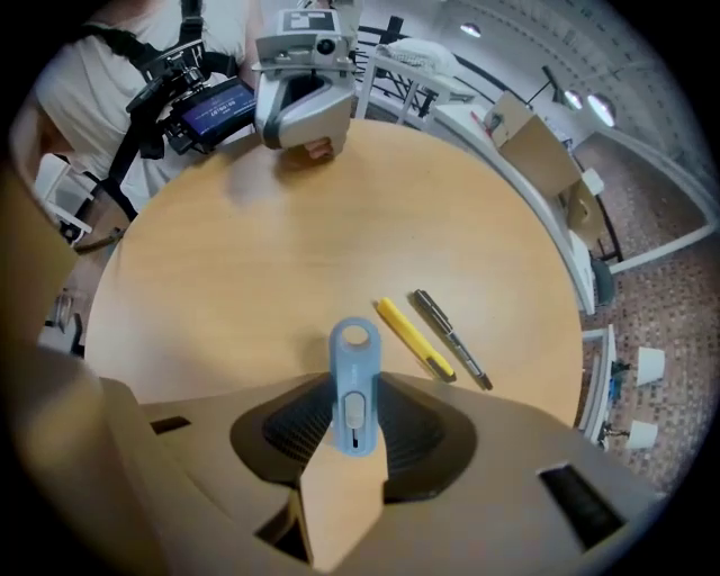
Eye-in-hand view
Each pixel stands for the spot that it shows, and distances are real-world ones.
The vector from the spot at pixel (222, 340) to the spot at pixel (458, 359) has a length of 0.22 m.
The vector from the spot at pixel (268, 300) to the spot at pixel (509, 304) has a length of 0.29 m.
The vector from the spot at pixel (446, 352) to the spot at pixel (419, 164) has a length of 0.25 m.
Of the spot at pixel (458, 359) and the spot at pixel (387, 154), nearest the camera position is the spot at pixel (458, 359).
